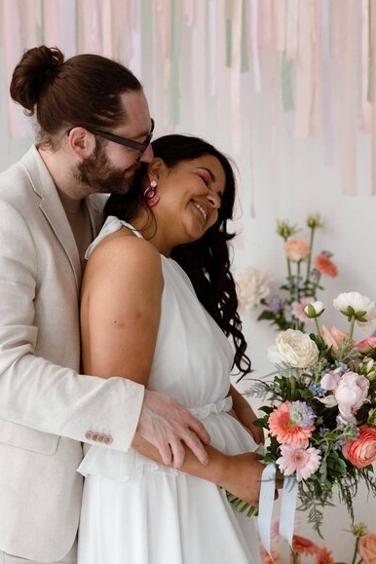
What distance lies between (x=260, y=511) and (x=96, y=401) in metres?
0.41

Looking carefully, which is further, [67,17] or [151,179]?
[67,17]

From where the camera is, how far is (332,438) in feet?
5.40

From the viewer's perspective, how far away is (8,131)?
323cm

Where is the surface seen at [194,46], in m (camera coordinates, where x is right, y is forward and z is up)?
(0.02, 3.35, 0.93)

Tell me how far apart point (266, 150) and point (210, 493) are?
6.06 feet

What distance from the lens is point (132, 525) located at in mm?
1738

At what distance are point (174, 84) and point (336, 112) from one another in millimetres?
641

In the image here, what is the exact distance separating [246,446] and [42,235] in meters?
0.68

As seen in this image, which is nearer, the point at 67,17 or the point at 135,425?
the point at 135,425

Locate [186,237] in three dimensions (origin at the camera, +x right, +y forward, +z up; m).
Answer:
(0.00, 1.98, 0.10)

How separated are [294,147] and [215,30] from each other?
555mm

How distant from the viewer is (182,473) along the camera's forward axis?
177 centimetres

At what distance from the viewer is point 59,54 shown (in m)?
1.93

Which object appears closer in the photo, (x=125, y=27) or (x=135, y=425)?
(x=135, y=425)

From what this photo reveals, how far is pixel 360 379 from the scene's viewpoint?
1.66 meters

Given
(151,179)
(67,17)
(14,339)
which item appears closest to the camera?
(14,339)

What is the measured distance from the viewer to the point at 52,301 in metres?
1.73

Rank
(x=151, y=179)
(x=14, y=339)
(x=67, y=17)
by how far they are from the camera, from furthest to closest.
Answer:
(x=67, y=17) > (x=151, y=179) > (x=14, y=339)

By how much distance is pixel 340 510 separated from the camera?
3.28 metres

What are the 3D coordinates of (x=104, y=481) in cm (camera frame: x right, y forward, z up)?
(-17, 175, -41)

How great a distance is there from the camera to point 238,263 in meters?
3.37

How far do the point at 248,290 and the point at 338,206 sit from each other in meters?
0.50
